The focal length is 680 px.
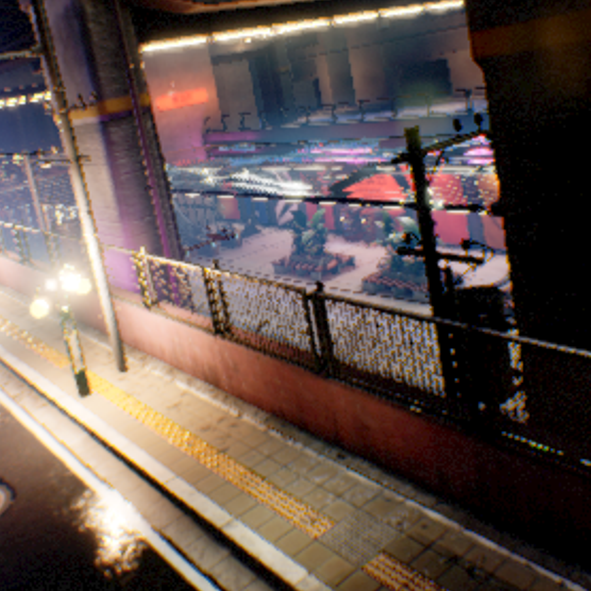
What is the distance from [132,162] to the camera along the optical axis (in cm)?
1670

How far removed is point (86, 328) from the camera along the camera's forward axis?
52.6ft

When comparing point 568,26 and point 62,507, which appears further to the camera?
point 62,507

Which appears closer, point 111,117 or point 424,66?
point 111,117

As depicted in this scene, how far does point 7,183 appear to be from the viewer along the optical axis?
48.9m

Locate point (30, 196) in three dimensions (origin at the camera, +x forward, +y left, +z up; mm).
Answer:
(49970, 20061, 7569)

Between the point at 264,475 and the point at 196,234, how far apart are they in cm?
4069

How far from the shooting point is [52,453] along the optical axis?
11.3 meters

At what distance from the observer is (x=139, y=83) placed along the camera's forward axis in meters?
16.3

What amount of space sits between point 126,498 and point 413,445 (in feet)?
13.3

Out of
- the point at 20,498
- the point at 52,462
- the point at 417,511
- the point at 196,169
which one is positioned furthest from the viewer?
the point at 196,169

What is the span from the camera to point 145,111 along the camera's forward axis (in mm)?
16637

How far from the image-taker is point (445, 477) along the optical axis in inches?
320

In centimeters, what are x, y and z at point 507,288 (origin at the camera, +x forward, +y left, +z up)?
(2884, -867, 49)

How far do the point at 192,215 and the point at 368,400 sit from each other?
152ft

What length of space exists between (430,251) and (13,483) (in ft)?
23.3

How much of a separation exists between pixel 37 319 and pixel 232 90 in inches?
1731

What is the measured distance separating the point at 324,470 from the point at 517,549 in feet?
8.57

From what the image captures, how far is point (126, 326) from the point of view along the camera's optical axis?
46.8 ft

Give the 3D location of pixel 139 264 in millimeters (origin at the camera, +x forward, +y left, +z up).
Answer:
(12664, 2947, 627)

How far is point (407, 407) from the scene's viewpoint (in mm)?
8270

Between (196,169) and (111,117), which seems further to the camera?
(196,169)

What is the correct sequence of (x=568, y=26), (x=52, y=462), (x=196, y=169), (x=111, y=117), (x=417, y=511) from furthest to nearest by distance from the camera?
(x=196, y=169) → (x=111, y=117) → (x=52, y=462) → (x=417, y=511) → (x=568, y=26)
